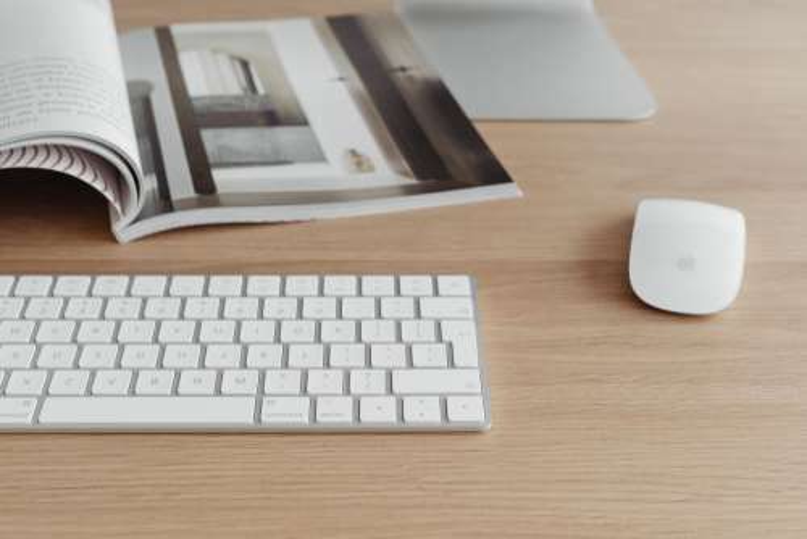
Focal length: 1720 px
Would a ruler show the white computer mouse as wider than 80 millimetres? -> nope
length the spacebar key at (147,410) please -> roughly 96 millimetres
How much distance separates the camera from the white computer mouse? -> roughly 843 millimetres
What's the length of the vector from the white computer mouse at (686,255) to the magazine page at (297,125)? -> roughly 264 millimetres
